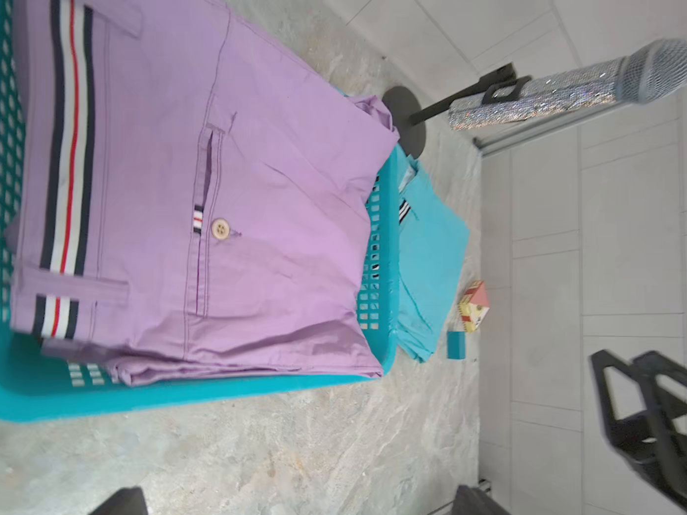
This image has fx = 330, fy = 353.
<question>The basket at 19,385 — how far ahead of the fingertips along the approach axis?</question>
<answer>Approx. 0.07 m.</answer>
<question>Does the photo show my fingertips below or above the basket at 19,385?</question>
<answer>Below.</answer>
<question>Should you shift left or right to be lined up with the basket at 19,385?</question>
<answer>Left.</answer>
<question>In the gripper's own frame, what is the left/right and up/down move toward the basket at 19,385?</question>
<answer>Left 0.15 m, then down 0.03 m.</answer>
